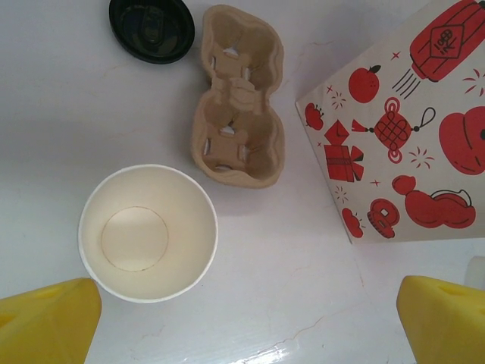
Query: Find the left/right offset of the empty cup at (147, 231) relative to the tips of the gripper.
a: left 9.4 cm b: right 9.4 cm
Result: a: left 9.4 cm
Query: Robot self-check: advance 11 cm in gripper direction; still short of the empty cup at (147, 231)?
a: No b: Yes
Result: b: Yes
